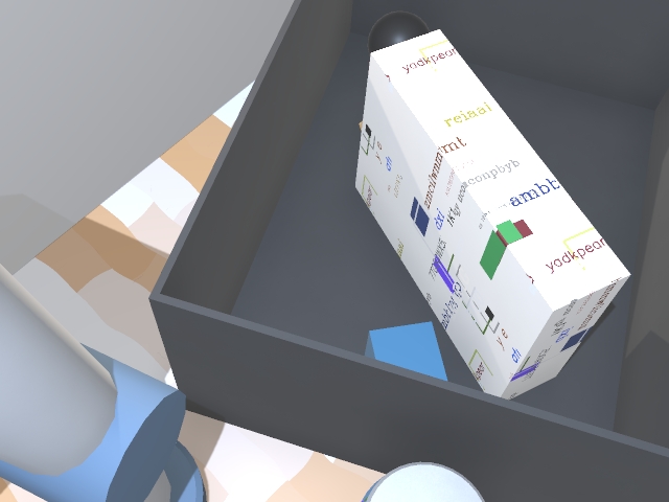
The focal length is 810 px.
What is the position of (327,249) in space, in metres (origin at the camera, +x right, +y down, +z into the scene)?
(-0.005, -0.001, 0.644)

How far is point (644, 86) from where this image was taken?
0.717 m

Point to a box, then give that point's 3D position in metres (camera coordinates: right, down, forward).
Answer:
(479,218), at (0.088, -0.020, 0.489)

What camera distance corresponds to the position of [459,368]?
0.596 meters

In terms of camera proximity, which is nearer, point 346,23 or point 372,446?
point 372,446

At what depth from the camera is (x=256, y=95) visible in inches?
19.96

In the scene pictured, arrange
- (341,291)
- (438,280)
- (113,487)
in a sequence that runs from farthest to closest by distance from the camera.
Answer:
(341,291)
(438,280)
(113,487)

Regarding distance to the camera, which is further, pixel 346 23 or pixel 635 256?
pixel 346 23

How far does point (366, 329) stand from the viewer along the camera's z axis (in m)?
0.609

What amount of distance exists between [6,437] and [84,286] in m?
0.346

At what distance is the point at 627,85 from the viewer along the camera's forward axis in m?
0.722

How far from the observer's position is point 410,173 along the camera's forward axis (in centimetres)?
55.9

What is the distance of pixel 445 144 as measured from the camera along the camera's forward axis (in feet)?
1.658

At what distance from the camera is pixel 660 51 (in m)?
0.682

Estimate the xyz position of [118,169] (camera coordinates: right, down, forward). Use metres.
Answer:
(-0.218, -0.082, 0.813)

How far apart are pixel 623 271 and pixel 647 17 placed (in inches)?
11.58

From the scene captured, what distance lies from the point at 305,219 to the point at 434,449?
0.240m

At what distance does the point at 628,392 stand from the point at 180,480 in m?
0.312
